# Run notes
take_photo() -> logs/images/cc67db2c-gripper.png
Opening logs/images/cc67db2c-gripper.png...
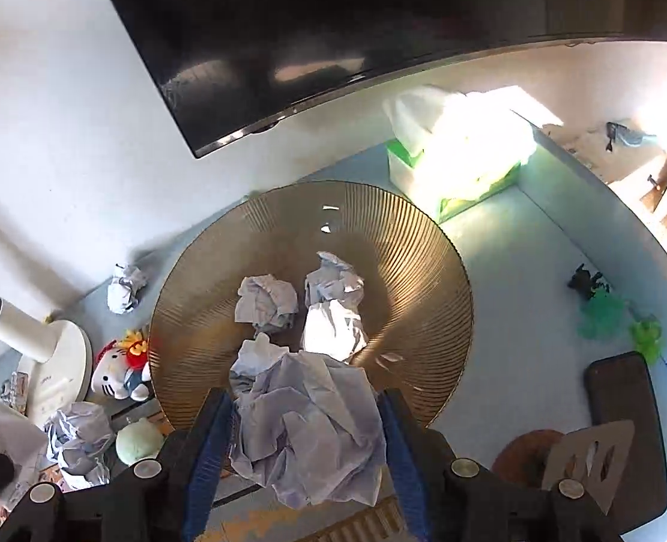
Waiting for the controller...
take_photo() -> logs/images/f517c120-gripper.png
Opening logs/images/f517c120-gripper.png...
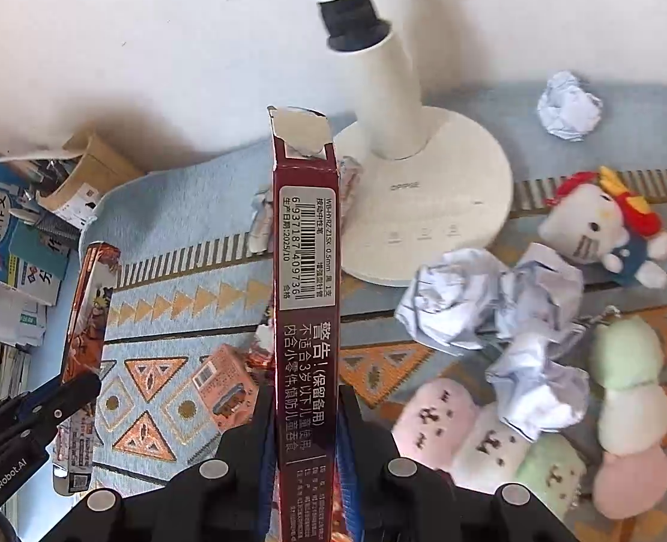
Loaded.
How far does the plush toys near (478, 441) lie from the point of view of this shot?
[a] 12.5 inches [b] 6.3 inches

[b]

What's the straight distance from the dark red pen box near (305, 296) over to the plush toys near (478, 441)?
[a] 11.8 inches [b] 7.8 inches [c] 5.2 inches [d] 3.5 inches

[c]

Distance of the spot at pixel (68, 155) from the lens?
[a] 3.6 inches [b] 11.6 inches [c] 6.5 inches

[b]

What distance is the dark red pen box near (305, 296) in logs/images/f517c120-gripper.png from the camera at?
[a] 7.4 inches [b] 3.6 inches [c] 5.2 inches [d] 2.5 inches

[b]

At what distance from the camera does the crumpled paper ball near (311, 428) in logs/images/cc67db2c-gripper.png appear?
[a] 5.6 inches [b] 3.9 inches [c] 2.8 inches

[b]

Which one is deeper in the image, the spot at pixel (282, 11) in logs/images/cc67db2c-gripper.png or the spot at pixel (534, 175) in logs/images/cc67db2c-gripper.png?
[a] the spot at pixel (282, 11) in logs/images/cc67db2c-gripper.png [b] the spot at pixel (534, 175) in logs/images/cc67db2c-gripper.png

[b]

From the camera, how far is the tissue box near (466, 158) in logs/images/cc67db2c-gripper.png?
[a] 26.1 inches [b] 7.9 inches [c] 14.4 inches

[c]

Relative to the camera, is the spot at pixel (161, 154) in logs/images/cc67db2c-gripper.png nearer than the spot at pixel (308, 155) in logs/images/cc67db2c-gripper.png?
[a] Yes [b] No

[a]

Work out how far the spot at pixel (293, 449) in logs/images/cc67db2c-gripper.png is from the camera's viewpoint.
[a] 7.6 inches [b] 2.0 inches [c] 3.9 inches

[c]

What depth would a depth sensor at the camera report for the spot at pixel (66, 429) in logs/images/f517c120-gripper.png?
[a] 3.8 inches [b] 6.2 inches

[b]

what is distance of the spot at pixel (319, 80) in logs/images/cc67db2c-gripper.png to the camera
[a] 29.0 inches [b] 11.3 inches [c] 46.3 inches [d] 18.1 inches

[b]

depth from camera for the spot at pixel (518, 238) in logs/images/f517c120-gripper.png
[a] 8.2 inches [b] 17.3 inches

[a]

